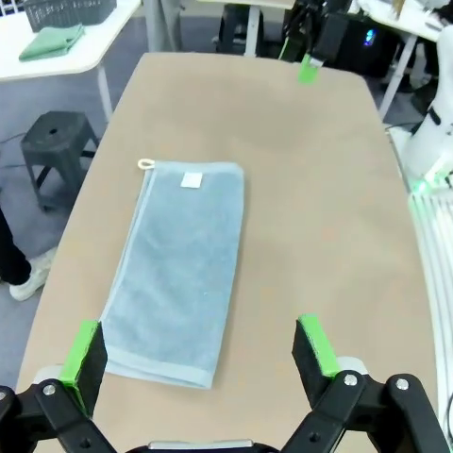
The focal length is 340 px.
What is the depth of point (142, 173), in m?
0.60
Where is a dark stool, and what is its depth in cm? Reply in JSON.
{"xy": [58, 142], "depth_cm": 130.1}
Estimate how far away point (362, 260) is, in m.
0.50
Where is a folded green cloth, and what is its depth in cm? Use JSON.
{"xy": [55, 40], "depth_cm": 84.6}
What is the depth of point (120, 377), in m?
0.41
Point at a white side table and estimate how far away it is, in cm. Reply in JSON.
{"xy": [20, 47], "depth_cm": 93.2}
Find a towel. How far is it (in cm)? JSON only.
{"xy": [176, 270], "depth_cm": 49.2}
